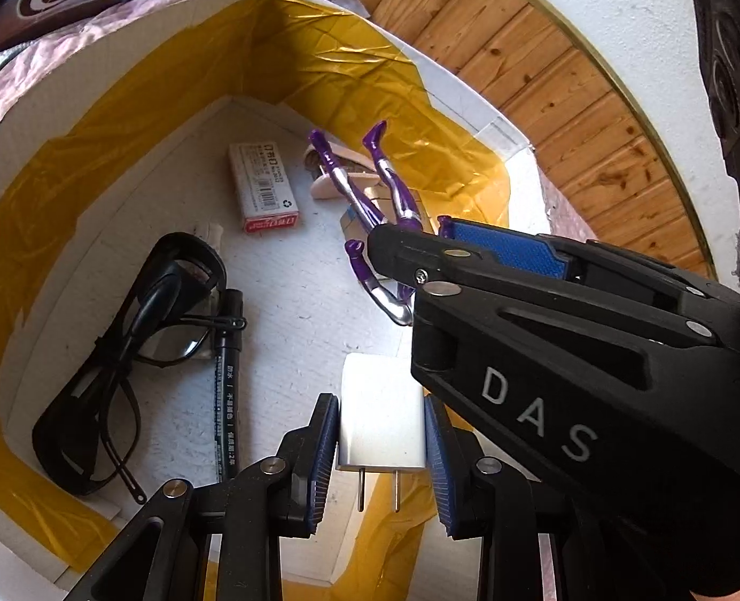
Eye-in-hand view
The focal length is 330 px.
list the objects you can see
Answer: Black-framed glasses, a black marker, a small white and red box, a purple and silver figure, a white plug adapter and black grippers, in a white container with yellow tape.
Tell me the distance between the camera and the spot at pixel <423, 259>. A rough figure will do.
Answer: 9 cm
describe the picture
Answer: Black gripper fingers hold a white two-pin plug adapter over a white, yellow-taped container of small items, while another black arm marked DAS reaches in from the right by a purple and silver figure.
distance camera the white charger located at <383, 426>
A rough figure will do.
Answer: 11 cm
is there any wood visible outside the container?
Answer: Yes, there are wooden planks at the upper right.
Would you say the spot at pixel <202, 482> or the spot at pixel <444, 516> is farther from the camera?
Answer: the spot at pixel <202, 482>
